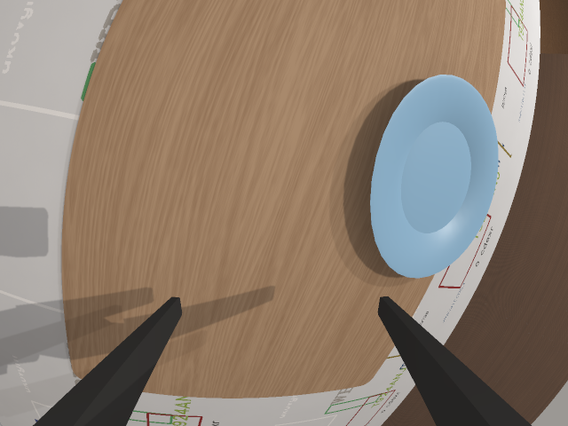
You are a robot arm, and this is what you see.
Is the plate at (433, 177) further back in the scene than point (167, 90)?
Yes.

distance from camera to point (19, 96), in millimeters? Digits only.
87

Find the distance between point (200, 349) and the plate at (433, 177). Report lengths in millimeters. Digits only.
211

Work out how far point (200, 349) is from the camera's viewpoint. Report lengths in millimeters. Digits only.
168

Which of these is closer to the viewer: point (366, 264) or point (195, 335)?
point (195, 335)

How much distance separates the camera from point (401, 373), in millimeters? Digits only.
286

